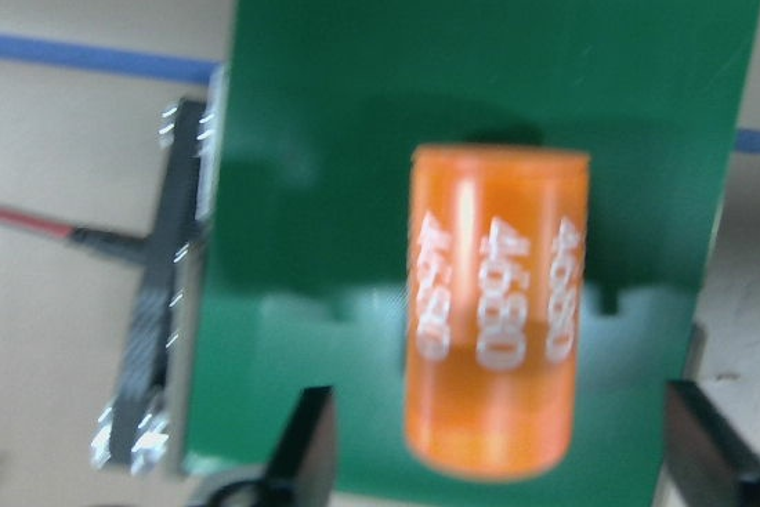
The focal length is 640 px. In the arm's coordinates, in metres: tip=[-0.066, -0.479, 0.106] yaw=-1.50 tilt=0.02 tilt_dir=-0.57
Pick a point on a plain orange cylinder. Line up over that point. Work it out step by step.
Plain orange cylinder: pixel (499, 210)
Spot straight below the gripper: (495, 407)
Offset right in the image ≈ 0.002 m
Offset up in the image ≈ 0.050 m
Image right, in the arm's axes = (cos(yaw), sin(yaw)) = (cos(-1.50), sin(-1.50)) = (0.071, -0.997)
Image up, in the arm's axes = (-sin(yaw), cos(yaw)) = (0.997, 0.071)
Move = offset right · image right + offset up · image up = 0.002 · (0.071, -0.997) + 0.050 · (0.997, 0.071) = (0.050, 0.002) m
New position = tip + move = (-0.066, -0.479) + (0.050, 0.002) = (-0.016, -0.477) m
Length of the move = √(0.050² + 0.002²) = 0.050 m
Lined up before moving (within 0.02 m)? 0.050 ≥ 0.02, so no
